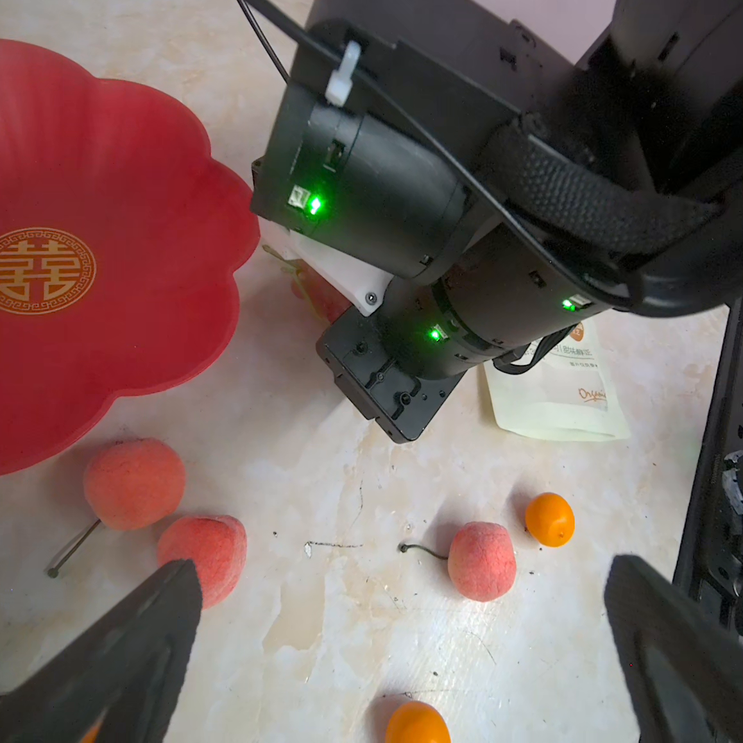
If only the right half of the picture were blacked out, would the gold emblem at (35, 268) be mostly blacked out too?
No.

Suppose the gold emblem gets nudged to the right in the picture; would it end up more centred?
Yes.

